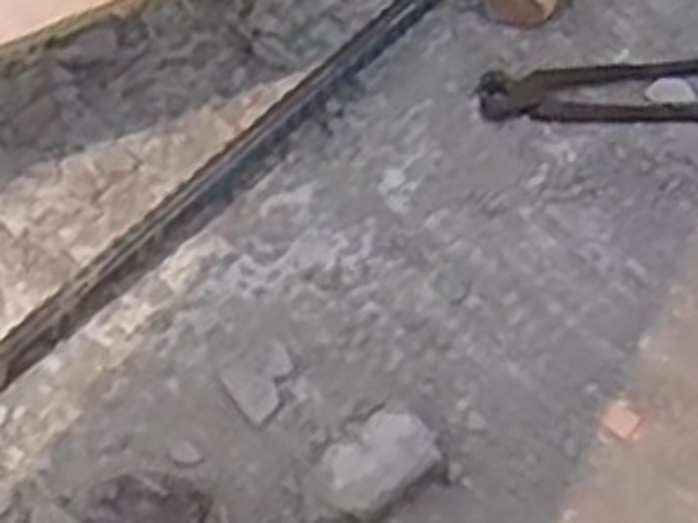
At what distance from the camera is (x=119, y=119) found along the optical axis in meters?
0.908

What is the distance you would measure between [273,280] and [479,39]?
229 millimetres

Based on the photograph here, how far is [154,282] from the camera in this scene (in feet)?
2.749

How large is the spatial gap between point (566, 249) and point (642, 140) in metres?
0.095

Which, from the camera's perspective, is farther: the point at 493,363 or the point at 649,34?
the point at 649,34

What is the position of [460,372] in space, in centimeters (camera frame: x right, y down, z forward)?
(6.2, 6.2, 79.1)

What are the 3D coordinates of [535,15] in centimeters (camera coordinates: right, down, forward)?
(12.2, -16.1, 92.3)

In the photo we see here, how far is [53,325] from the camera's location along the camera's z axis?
2.645ft

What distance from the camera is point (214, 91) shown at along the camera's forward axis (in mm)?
922

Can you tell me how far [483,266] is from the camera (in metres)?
0.831

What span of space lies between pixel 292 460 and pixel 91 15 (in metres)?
0.258

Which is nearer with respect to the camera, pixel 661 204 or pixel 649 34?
pixel 661 204

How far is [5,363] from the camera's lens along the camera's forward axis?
79.5 centimetres

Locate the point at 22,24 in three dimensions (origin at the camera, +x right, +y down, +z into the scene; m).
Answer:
(-0.168, -0.123, 0.767)

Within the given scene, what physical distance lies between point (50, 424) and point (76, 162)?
0.586ft

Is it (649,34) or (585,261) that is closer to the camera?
(585,261)

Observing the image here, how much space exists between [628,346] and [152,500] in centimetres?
27.2

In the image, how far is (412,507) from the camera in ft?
2.427

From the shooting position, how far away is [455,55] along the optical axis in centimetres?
93.1

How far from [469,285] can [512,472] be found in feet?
0.403

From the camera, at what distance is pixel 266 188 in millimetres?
878
